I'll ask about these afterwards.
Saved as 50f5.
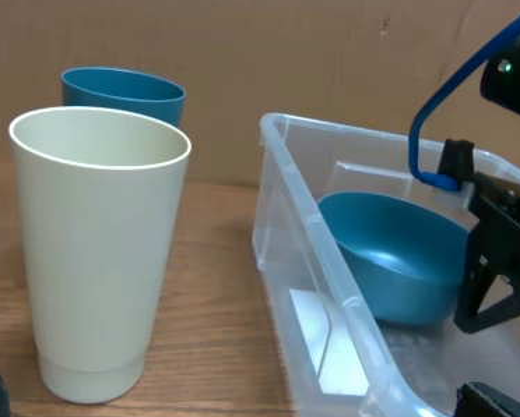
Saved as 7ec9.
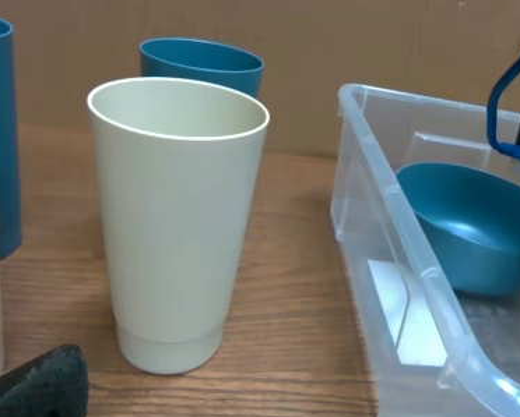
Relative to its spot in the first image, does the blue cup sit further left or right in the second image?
right
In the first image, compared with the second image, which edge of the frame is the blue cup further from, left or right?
right
